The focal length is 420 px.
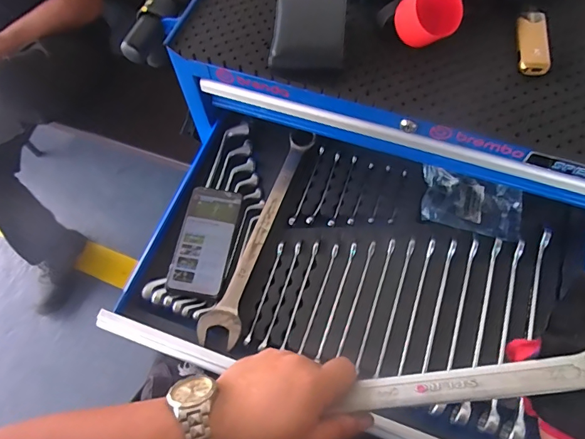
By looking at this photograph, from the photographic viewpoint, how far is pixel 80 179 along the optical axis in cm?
164.4

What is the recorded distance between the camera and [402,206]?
626mm

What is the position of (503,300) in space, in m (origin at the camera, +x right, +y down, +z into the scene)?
(0.281, 0.107, 0.559)

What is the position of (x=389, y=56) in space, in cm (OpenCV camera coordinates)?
(12.1, -20.4, 52.8)

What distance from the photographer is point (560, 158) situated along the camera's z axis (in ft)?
1.57

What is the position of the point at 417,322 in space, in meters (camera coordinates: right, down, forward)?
(0.165, 0.136, 0.553)

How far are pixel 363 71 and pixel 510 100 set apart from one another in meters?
0.18

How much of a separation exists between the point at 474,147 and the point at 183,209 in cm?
40.5

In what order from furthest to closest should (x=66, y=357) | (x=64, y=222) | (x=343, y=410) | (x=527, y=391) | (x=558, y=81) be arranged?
(x=64, y=222) > (x=66, y=357) > (x=558, y=81) > (x=343, y=410) > (x=527, y=391)

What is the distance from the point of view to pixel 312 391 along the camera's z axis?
0.33 meters

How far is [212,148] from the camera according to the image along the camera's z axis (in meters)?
0.67

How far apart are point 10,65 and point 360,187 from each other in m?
0.78

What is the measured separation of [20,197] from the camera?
3.863 ft

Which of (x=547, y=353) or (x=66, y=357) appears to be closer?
(x=547, y=353)

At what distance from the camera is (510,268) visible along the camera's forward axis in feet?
1.88

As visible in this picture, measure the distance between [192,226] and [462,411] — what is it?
422mm

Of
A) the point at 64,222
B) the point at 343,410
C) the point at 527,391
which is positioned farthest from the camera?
the point at 64,222

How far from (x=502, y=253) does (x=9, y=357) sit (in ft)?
5.00

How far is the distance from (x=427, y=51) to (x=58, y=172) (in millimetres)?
1581

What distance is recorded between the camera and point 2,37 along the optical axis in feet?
3.22

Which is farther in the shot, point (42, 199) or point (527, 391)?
point (42, 199)

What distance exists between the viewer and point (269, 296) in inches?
22.69
